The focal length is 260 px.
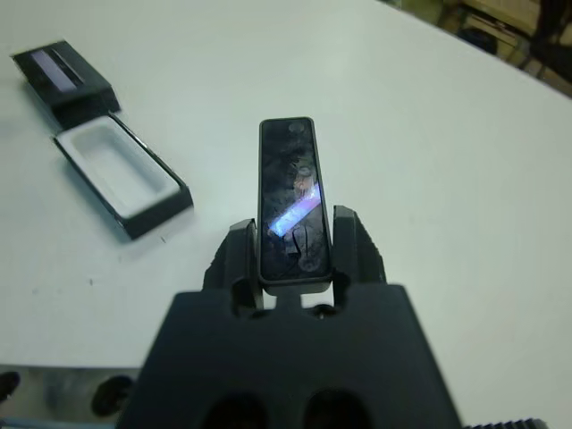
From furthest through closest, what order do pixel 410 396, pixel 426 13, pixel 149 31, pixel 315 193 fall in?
pixel 426 13 > pixel 149 31 > pixel 315 193 > pixel 410 396

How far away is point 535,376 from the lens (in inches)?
6.63

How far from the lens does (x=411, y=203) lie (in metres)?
0.234

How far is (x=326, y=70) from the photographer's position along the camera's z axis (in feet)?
1.109

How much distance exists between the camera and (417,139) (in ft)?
0.926

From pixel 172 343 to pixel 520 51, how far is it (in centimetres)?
277.3

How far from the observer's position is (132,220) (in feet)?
0.566

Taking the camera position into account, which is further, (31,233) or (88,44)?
(88,44)

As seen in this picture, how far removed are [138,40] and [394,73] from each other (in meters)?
0.331

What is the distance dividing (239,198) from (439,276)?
0.165 m

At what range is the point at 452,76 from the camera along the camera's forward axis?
368 millimetres

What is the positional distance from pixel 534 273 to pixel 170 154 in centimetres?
31.8

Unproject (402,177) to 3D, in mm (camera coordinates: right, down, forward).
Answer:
(101, -49, 250)

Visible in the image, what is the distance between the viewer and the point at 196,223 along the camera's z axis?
0.198 m

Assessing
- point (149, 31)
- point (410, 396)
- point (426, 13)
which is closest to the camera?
point (410, 396)

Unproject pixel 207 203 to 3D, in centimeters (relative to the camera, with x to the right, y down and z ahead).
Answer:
(-6.9, -2.1, 20.9)

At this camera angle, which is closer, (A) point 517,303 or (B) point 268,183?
(B) point 268,183

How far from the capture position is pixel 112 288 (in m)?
0.166

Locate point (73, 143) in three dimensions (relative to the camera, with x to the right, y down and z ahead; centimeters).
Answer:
(-17.0, -6.6, 20.1)

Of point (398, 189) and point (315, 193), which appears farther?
point (398, 189)

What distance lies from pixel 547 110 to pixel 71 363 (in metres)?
0.567

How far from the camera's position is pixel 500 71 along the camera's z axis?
39.8 cm

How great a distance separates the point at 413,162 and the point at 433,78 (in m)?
0.183
